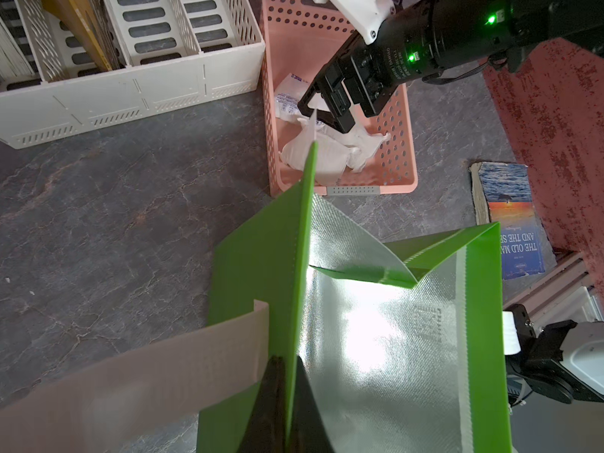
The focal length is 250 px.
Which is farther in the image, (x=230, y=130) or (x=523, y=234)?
(x=523, y=234)

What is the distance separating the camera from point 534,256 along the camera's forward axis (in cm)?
53.9

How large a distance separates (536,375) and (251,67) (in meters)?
0.55

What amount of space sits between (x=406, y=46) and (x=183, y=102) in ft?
0.95

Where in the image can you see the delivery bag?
(258, 275)

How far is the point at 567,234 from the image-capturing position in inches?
23.92

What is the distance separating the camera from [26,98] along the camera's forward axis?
9.27 inches

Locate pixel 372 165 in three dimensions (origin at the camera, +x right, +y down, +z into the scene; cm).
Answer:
(12.0, -9.9, 45.0)

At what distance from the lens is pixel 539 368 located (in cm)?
37.0

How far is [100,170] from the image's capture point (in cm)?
31.9

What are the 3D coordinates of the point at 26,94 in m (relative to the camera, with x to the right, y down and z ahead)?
(-0.272, -0.122, 0.231)

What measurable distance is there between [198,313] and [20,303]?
20.2 cm

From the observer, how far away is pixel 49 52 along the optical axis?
27.4 cm

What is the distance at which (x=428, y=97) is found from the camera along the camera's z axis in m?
0.52

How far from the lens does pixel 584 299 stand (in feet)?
1.92

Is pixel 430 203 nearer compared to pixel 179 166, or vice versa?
pixel 179 166

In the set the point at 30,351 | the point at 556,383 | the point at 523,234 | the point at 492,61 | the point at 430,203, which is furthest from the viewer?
the point at 523,234

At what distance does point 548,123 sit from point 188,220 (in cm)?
73.6
